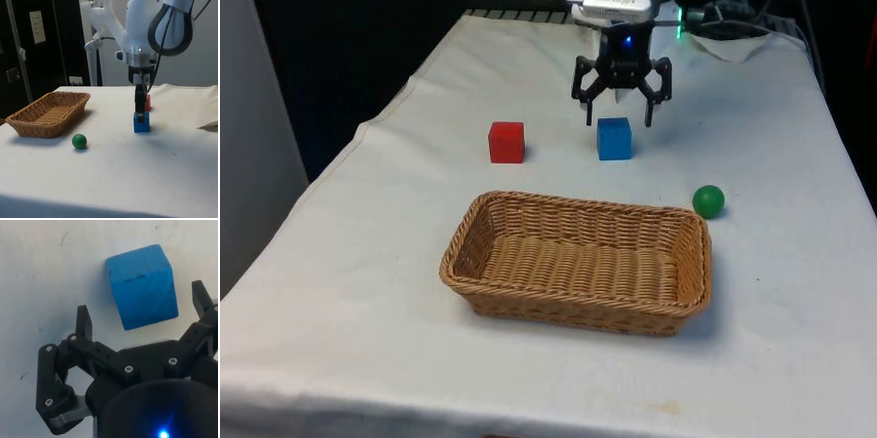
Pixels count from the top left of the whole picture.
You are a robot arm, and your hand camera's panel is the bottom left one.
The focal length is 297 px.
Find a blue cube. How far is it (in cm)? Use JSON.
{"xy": [142, 286], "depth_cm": 23.8}
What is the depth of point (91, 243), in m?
0.263
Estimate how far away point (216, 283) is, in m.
0.295
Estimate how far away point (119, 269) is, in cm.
25.0
